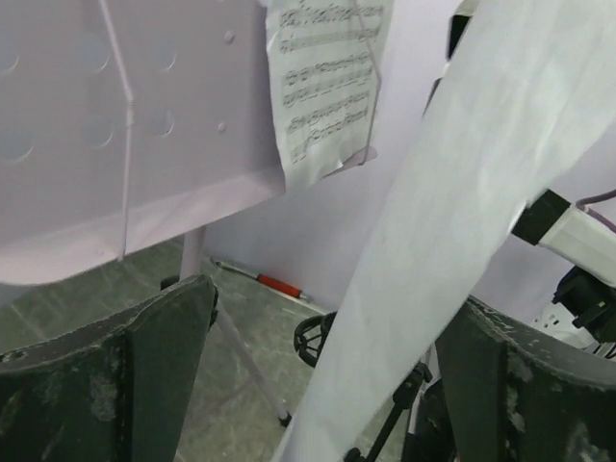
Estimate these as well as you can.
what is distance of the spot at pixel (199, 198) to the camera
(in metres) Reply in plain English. The distance from the camera to the spot at pixel (199, 198) comes out to 0.32 meters.
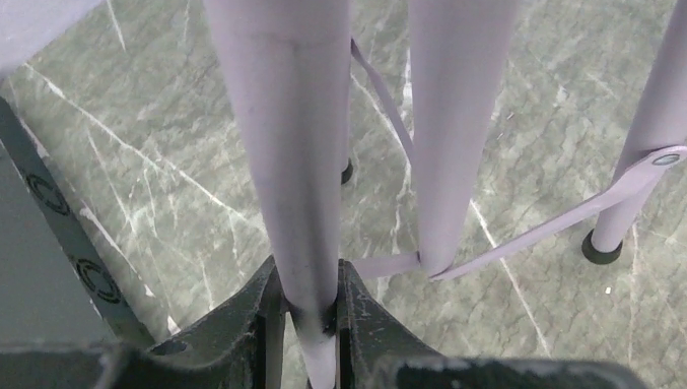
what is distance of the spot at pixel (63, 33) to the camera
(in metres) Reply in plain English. The distance from the camera to the spot at pixel (63, 33) comes out to 0.39 meters.
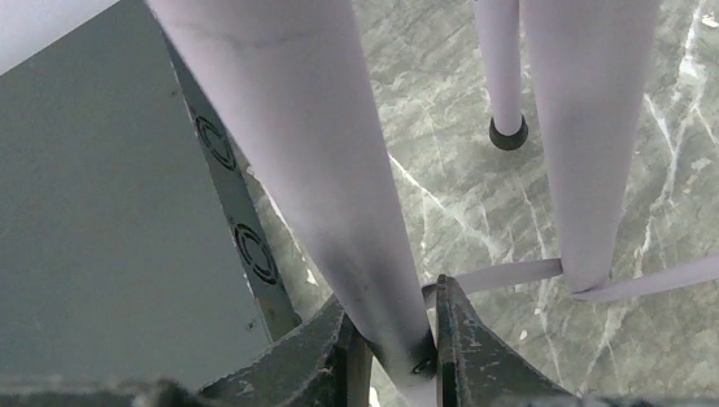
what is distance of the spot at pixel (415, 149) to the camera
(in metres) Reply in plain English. The distance from the camera to the spot at pixel (415, 149) comes out to 0.32 meters.
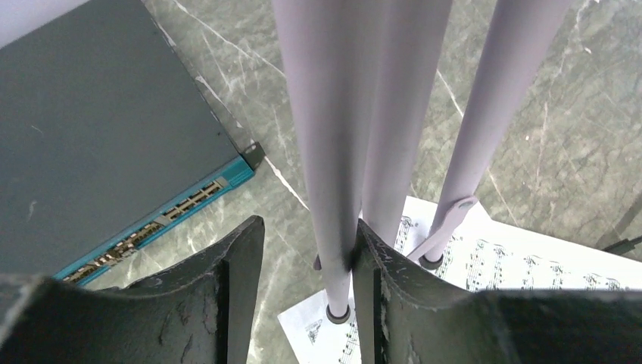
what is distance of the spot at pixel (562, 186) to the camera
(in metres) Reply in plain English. The distance from the camera to the spot at pixel (562, 186) comes out to 0.30 meters.
